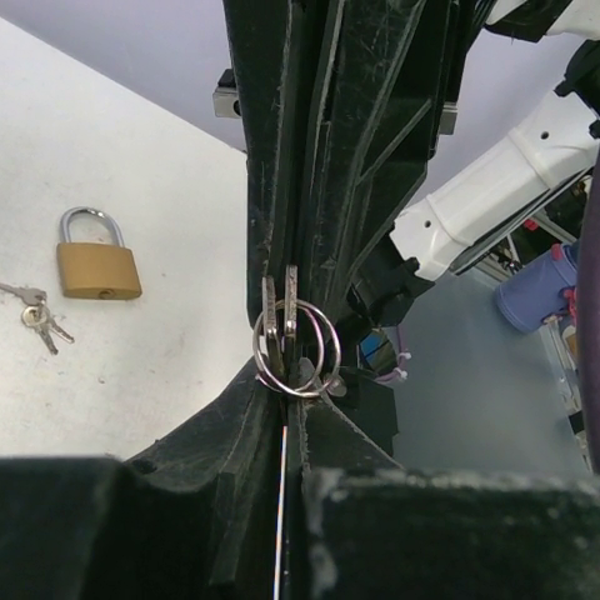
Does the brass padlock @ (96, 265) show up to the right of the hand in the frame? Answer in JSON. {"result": false}
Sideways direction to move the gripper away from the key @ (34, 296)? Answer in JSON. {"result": "right"}
